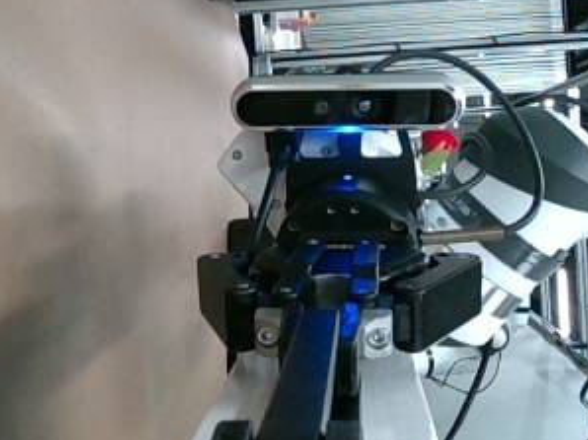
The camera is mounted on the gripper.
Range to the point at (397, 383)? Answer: 26.8 centimeters.
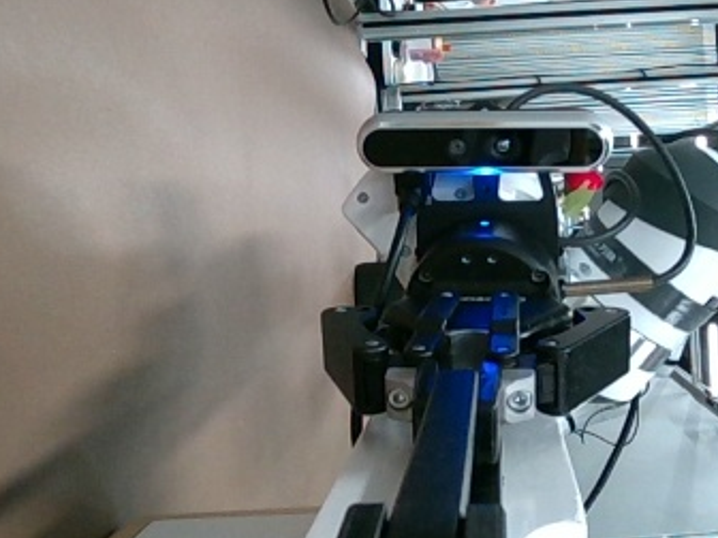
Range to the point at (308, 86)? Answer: 96.3 centimeters.
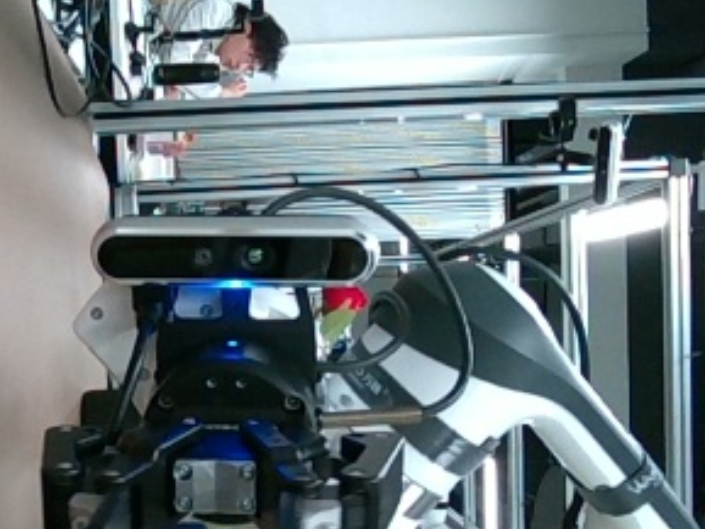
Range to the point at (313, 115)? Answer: 147.3 centimeters.
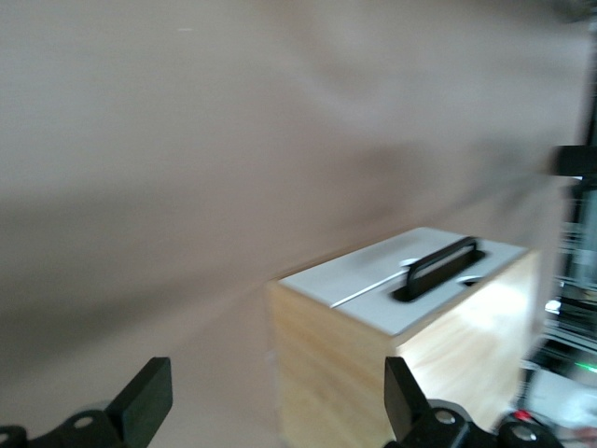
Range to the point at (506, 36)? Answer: 81.1 centimeters.
